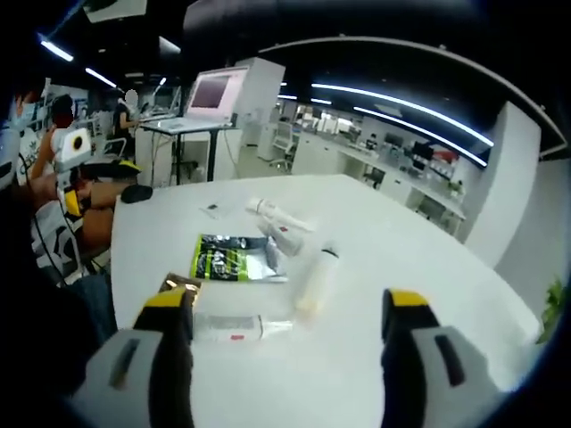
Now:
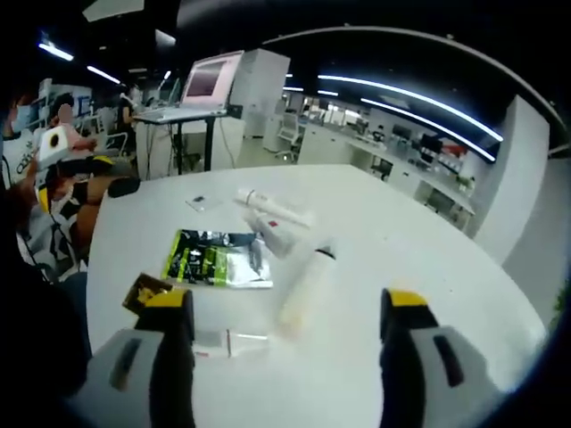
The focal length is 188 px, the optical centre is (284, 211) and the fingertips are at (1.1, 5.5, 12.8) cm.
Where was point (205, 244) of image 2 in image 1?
[225, 247]
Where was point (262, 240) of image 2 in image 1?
[274, 243]
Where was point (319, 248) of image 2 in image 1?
[324, 248]
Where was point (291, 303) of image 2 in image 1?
[305, 293]
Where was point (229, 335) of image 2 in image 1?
[261, 320]
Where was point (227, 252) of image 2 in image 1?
[246, 254]
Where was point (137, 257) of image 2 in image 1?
[160, 258]
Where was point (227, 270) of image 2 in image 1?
[247, 269]
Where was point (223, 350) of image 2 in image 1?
[256, 333]
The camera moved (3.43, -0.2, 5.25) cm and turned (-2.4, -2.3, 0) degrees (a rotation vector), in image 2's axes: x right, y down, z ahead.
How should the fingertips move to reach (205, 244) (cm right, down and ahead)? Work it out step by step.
Same point in image 1: (225, 247)
Lens distortion: too large to triangulate
Depth ~ 28.5 cm
Right of the camera ~ -12.8 cm
Down from the camera ~ 5.5 cm
Offset = (right, down, depth) - fingertips = (-12.8, 5.5, 28.5) - (1.1, 5.5, 12.8) = (-13.9, 0.0, 15.7) cm
If I closed now, would that point be between the fingertips? no
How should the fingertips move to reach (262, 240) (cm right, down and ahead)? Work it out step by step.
Same point in image 1: (274, 243)
Lens distortion: small
Corrected for the turn = (274, 243) rotated by (2.4, 2.3, 0) degrees = (282, 235)
Parallax in x = 282 - 262 = 20 px
Pixels from centre = 282 - 284 = -2 px
Depth = (focal length * move right - pixels from centre * move ahead) / parallax = (188 * 3.43 - (-2) * 5.25) / 20 = (644.84 - (-10.5)) / 20 = 655.34 / 20 = 32.8 cm
Right of the camera = (x - centre x) * depth / focal length = (262 - 284) * 32.8 / 188 = -3.8 cm
Down from the camera = (y - centre y) * depth / focal length = (240 - 211) * 32.8 / 188 = 5.1 cm
Offset = (right, down, depth) - fingertips = (-3.8, 5.1, 32.8) - (1.1, 5.5, 12.8) = (-4.9, -0.4, 20.0) cm
If I closed now, would that point be between the fingertips? no
